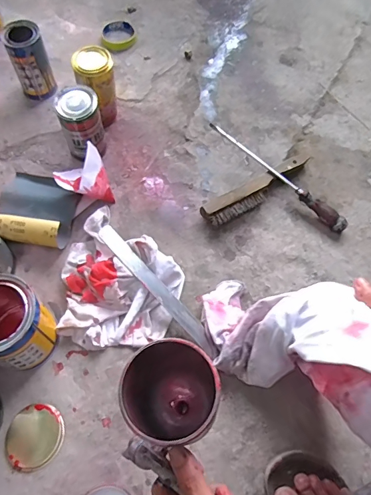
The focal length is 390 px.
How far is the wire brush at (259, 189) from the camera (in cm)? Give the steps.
Opposite edges: (201, 215), (310, 157)
Actual size across the line of sight ≈ 23.2 cm
Apparent size = √((310 - 201)² + (215 - 157)²) = 123 px
Distance from the camera = focal length · actual size / apparent size = 390 · 23.2 / 123 = 73.6 cm
